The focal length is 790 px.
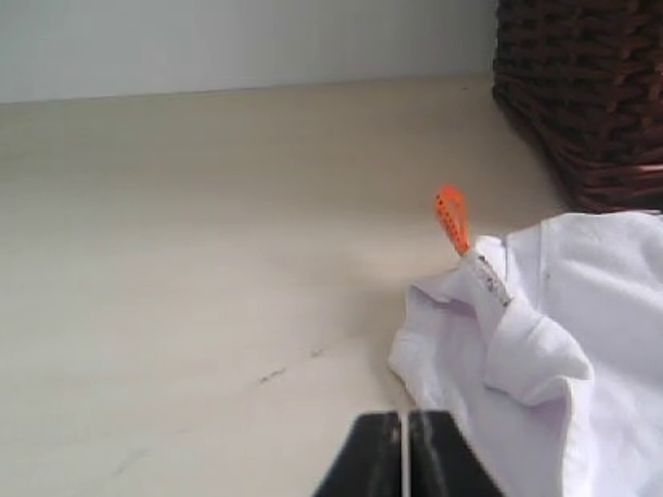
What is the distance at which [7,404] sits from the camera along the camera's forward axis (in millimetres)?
375

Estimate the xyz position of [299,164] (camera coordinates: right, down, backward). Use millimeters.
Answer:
(-22, -59, -560)

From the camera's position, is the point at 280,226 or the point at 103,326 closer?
the point at 103,326

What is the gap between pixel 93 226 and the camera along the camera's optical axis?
1.649 ft

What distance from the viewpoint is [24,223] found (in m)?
0.51

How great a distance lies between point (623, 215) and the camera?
39.6 centimetres

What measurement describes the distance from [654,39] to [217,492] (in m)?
0.31

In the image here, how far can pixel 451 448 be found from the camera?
10.0cm

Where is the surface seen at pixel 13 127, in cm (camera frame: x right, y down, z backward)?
(-24.0, -9.2, -62.9)

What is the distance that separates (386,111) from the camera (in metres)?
0.63

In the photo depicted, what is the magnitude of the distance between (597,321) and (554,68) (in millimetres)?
201

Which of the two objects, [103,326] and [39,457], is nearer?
[39,457]

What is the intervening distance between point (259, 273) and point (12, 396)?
0.456ft

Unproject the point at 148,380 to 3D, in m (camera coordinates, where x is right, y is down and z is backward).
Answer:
(-0.086, 0.063, -0.381)

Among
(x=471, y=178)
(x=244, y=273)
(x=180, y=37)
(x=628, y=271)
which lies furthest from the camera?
(x=180, y=37)

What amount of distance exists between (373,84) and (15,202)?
0.30 metres

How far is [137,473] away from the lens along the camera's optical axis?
1.099ft

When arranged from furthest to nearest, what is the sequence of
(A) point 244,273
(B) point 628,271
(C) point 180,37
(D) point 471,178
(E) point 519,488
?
(C) point 180,37 > (D) point 471,178 > (A) point 244,273 > (B) point 628,271 > (E) point 519,488

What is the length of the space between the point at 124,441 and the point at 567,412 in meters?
0.19

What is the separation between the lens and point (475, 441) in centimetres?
33.1

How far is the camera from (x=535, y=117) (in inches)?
21.40

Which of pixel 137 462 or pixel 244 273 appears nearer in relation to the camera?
pixel 137 462

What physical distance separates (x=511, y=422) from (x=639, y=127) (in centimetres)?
19.6
